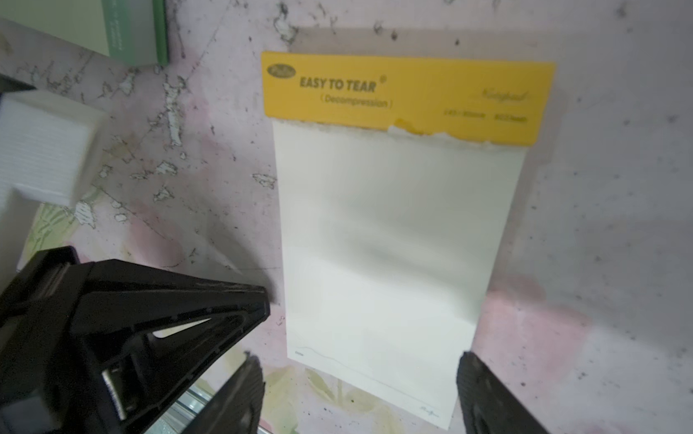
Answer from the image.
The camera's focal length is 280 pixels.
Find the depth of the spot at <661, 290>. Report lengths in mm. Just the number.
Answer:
89
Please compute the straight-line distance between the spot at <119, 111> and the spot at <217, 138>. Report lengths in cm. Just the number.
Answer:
7.4
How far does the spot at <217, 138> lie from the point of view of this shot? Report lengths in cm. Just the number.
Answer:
14.4
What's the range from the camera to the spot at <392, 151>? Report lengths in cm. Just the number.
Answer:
10.8
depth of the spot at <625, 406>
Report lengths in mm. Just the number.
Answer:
107
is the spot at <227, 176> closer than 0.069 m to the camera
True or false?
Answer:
False.
